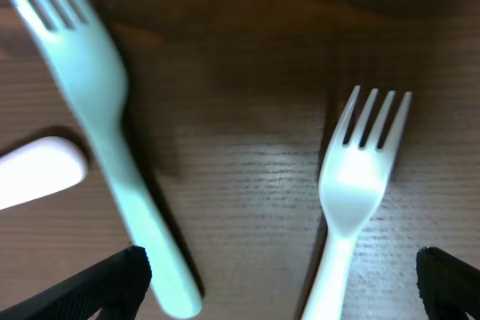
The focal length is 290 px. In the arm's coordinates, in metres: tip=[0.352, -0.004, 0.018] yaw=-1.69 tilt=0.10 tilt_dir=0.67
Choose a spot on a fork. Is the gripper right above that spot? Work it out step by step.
Fork: at (357, 165)
Going straight down, the gripper lands at: (282, 213)
Offset right in the image: about 0.028 m
Offset up in the image: about 0.026 m
Image right, in the arm's axes = (cos(yaw), sin(yaw)) = (cos(-1.69), sin(-1.69)) = (-0.119, -0.993)
Image up, in the arm's axes = (-sin(yaw), cos(yaw)) = (0.993, -0.119)
Move = offset right * image right + offset up * image up = 0.028 * (-0.119, -0.993) + 0.026 * (0.993, -0.119) = (0.022, -0.031) m
Target = tip + move = (0.352, -0.004) + (0.022, -0.031) = (0.374, -0.035) m
Length of the move = sqrt(0.022^2 + (-0.031)^2) = 0.038 m
Lined up (within 0.02 m)? 0.038 >= 0.02, so no
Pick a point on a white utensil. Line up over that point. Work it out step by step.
White utensil: at (43, 168)
Going straight down, the gripper lands at: (282, 213)
Offset right in the image: about -0.099 m
Offset up in the image: about 0.018 m
Image right, in the arm's axes = (cos(yaw), sin(yaw)) = (cos(-1.69), sin(-1.69)) = (-0.119, -0.993)
Image up, in the arm's axes = (-sin(yaw), cos(yaw)) = (0.993, -0.119)
Move = offset right * image right + offset up * image up = -0.099 * (-0.119, -0.993) + 0.018 * (0.993, -0.119) = (0.030, 0.096) m
Target = tip + move = (0.352, -0.004) + (0.030, 0.096) = (0.382, 0.092) m
Length of the move = sqrt(0.030^2 + 0.096^2) = 0.101 m
Lined up before moving (within 0.02 m)? 0.101 >= 0.02, so no
